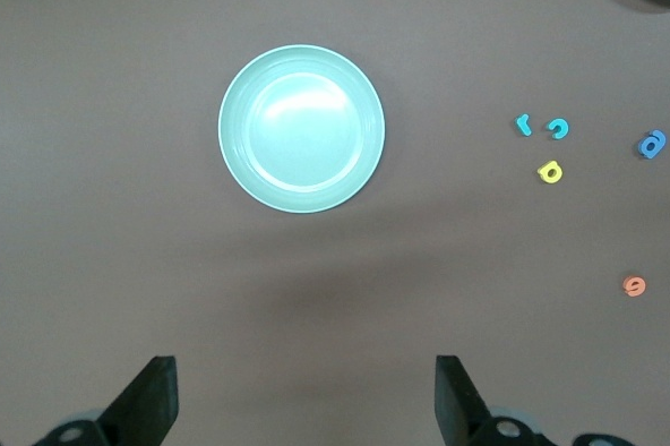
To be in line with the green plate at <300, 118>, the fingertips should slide 3.3 centimetres to the left.
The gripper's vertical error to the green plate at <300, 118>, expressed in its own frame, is 12.8 centimetres up.
